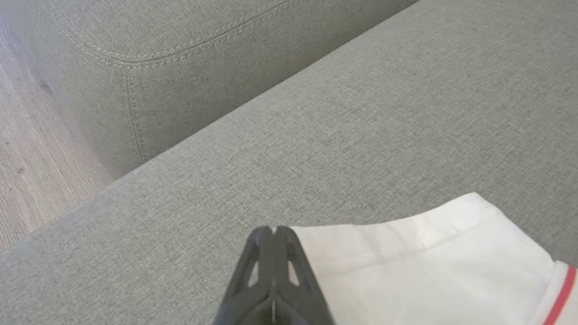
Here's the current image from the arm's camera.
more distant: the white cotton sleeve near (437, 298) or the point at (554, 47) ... point at (554, 47)
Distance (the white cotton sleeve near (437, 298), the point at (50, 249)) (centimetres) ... 20
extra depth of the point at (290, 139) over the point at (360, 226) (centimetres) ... 4
